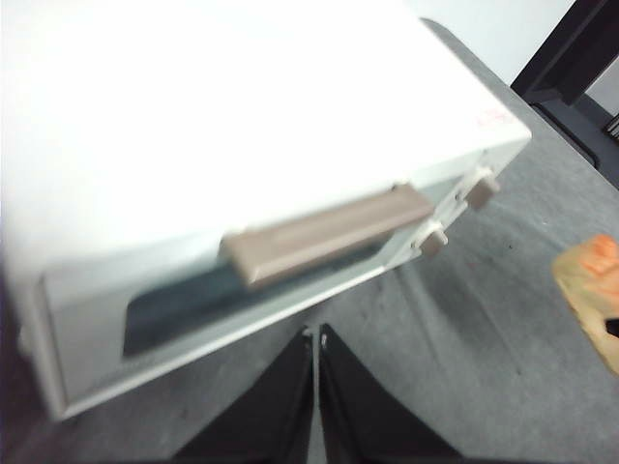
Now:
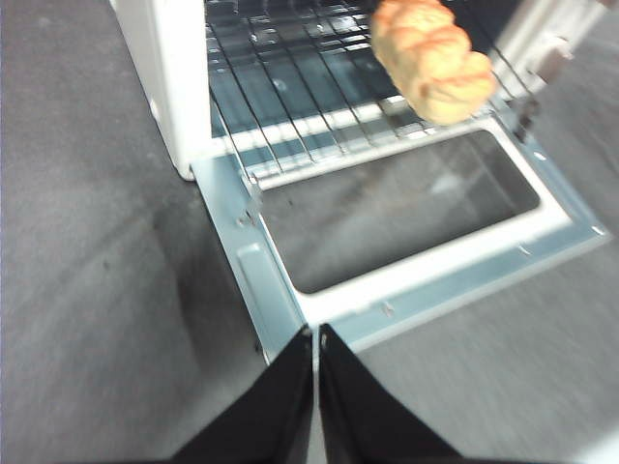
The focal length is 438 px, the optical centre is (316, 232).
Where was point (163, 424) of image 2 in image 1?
out of view
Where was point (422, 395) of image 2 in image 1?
out of view
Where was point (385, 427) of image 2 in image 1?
on the gripper
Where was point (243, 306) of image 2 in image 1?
out of view
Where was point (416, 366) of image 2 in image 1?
out of view
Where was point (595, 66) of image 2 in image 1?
[464, 217]
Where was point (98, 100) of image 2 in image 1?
out of view
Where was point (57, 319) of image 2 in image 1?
out of view
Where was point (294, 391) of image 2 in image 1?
on the gripper
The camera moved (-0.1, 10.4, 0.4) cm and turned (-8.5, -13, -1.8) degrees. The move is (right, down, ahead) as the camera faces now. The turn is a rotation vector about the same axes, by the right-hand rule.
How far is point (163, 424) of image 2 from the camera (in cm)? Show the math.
Same point in image 1: out of view, so can't triangulate
Estimated depth ≈ 26.9 cm
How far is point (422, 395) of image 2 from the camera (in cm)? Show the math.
Same point in image 1: out of view, so can't triangulate
Estimated depth ≈ 30.7 cm
